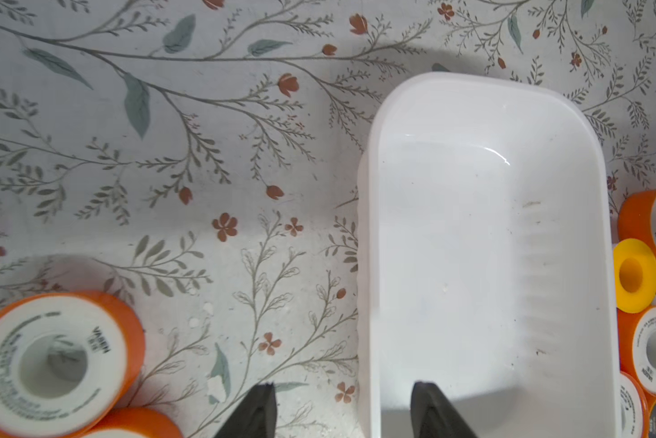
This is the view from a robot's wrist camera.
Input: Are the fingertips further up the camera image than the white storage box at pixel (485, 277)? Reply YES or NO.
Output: NO
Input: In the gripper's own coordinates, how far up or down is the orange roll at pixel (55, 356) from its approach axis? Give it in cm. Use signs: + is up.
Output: -5.6
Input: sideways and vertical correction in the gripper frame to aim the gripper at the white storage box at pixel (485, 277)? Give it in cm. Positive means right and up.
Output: 10.3, -5.0
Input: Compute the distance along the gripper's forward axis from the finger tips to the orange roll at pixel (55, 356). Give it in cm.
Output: 6.5
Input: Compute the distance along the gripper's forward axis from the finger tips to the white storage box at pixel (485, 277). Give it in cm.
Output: 13.1
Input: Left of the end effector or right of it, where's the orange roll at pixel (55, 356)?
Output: left
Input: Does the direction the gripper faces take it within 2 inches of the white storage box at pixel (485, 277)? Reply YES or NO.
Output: NO
